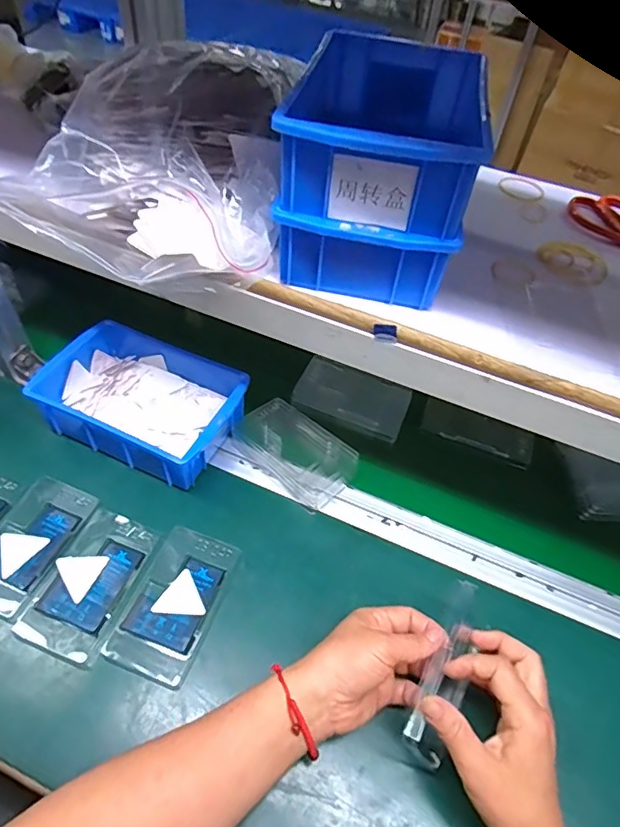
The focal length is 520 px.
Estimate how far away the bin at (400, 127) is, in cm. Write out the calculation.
Endpoints: (272, 128), (490, 128)
Real size: about 16.5 cm
Size in pixels = 490 - 272 = 218 px
Distance from the camera = focal length * real size / size in pixels = 520 * 16.5 / 218 = 39.4 cm
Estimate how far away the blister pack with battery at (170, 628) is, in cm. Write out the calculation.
Endpoints: (207, 536), (138, 673)
Real size: about 13.8 cm
Size in pixels = sqrt((207 - 138)^2 + (673 - 536)^2) = 153 px
Distance from the camera = focal length * real size / size in pixels = 520 * 13.8 / 153 = 46.9 cm
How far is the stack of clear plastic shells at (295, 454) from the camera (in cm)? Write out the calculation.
Endpoints: (244, 416), (343, 488)
Real size: about 13.6 cm
Size in pixels = sqrt((343 - 244)^2 + (488 - 416)^2) = 122 px
Distance from the camera = focal length * real size / size in pixels = 520 * 13.6 / 122 = 58.0 cm
